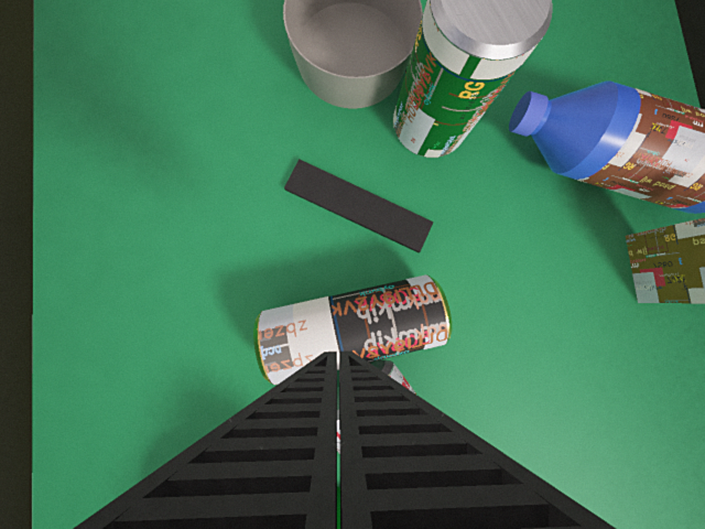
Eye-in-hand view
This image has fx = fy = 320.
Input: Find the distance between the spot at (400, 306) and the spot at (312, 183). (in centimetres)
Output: 13.0 cm
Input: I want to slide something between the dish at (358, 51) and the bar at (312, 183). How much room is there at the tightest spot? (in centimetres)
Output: 5.9 cm
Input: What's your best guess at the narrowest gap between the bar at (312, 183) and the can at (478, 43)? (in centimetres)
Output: 4.9 cm
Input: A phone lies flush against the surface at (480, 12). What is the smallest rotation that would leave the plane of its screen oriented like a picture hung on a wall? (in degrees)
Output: 90 deg
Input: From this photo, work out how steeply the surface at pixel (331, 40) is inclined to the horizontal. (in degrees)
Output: 0 deg
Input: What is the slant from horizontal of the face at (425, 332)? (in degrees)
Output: 27 deg
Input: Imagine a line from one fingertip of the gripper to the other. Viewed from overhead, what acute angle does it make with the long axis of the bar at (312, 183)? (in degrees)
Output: 26 deg
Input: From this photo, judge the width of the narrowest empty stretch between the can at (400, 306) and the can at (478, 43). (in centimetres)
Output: 10.5 cm
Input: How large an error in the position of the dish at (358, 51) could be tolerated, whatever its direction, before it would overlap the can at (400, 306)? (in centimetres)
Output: 15.4 cm
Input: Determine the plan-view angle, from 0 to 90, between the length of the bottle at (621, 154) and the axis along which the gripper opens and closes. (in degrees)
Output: 17 deg
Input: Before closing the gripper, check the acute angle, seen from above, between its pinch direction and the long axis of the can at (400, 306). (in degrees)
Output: 12 deg
